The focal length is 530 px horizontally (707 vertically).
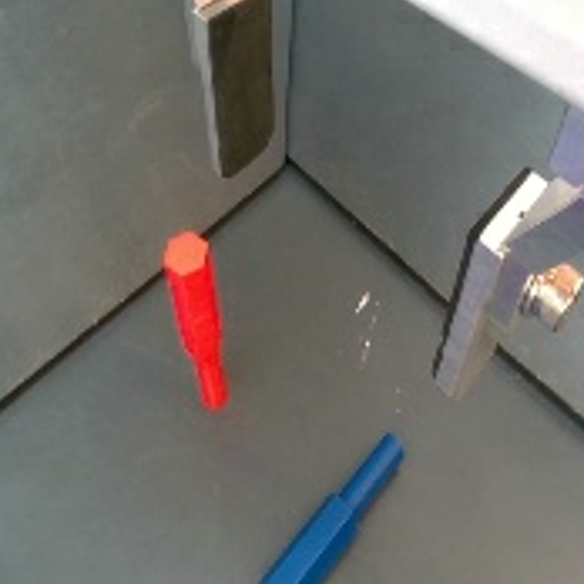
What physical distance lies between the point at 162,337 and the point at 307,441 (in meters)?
0.116

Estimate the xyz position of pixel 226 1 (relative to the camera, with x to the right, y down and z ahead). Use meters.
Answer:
(-0.016, -0.052, 0.131)

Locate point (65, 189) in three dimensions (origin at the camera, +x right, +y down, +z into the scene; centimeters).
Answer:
(-14.9, -5.0, 35.3)

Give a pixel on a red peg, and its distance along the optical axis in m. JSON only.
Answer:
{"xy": [199, 323], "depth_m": 0.281}

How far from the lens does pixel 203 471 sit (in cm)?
31.3

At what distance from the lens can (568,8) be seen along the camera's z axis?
6.5 cm

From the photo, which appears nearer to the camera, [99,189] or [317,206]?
[99,189]

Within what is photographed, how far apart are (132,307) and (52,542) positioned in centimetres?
13.2

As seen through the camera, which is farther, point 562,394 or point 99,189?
point 99,189

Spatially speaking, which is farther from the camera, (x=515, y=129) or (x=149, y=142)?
(x=149, y=142)

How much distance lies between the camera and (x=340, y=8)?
0.425 metres

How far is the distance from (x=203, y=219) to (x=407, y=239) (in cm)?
15.3

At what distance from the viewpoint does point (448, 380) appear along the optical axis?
132 millimetres

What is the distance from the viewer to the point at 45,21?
1.135 ft

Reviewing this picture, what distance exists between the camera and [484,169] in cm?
35.6

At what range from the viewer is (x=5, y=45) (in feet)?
1.098

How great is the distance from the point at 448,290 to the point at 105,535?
251 mm

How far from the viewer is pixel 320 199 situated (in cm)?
42.9
